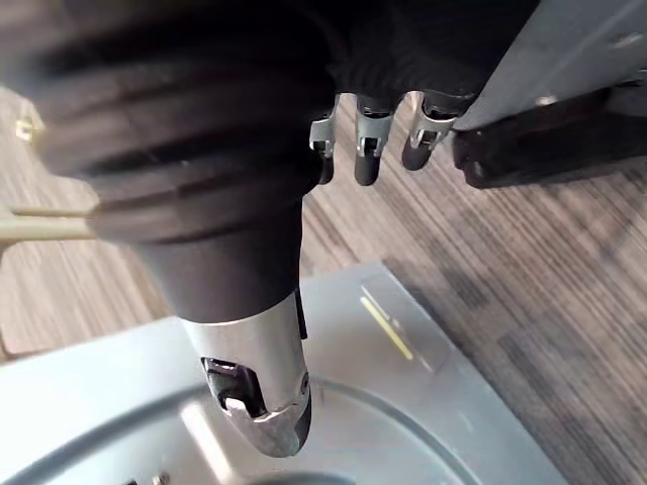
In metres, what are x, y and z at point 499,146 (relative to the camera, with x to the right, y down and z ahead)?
(0.113, -0.066, 0.188)

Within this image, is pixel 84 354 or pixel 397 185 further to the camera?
pixel 397 185

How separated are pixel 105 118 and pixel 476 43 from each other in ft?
0.266

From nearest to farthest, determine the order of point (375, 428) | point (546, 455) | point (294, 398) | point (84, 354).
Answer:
1. point (294, 398)
2. point (84, 354)
3. point (375, 428)
4. point (546, 455)

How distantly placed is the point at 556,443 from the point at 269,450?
1.704 ft

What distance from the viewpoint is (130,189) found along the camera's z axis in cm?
5.0

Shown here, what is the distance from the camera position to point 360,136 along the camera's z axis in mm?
161

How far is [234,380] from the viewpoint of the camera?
2.62 inches

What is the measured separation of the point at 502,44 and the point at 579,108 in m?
0.131

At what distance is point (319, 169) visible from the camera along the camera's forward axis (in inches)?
2.53

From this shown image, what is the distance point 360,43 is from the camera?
65mm

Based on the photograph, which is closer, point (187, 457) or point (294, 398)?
point (294, 398)

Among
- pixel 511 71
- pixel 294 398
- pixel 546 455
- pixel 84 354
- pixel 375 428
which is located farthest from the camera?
pixel 546 455

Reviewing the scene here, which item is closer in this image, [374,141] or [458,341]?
[374,141]

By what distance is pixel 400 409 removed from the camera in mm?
330

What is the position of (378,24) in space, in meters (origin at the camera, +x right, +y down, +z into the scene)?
(0.013, -0.045, 0.061)

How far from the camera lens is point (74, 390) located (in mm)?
185

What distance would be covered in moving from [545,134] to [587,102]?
0.075 ft

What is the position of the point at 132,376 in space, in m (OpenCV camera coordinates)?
(-0.122, 0.083, 0.207)

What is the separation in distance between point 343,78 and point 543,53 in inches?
2.90

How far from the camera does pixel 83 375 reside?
0.635 ft

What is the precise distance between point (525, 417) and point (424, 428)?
209 millimetres

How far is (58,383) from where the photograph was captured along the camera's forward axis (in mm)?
184
